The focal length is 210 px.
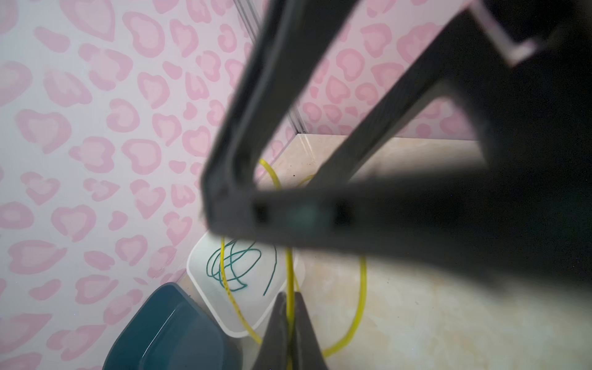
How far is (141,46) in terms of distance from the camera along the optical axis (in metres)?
0.411

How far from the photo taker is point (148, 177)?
17.85 inches

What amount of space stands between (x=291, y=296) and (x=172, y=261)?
1.756 ft

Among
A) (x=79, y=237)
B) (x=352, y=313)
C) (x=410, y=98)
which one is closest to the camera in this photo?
(x=410, y=98)

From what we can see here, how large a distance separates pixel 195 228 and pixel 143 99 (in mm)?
299

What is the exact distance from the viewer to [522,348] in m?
0.217

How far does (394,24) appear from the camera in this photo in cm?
40.1

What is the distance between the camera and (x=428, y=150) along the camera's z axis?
1.406ft

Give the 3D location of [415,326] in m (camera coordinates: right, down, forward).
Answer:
(0.163, 0.170, 0.264)

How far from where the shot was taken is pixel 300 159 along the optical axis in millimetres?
607

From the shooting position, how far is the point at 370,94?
20.56 inches

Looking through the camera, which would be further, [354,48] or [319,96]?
[319,96]

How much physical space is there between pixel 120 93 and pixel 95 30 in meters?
0.097

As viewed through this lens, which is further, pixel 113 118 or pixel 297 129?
pixel 297 129

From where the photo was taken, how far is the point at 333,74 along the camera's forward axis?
0.545m

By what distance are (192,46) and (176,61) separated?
5.2 cm

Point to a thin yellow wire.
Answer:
(362,287)

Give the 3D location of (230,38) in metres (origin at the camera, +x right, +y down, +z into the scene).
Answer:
(-0.147, -0.352, 0.532)
